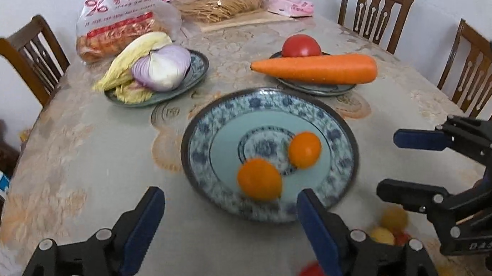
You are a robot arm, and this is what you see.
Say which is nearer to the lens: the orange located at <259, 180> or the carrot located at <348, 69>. the orange
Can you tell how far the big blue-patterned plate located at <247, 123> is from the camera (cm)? 24.6 cm
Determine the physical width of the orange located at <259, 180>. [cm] 3.5 cm
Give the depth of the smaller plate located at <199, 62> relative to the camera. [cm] 34.9 cm
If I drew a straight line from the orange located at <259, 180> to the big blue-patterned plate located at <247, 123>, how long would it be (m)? 0.095 m
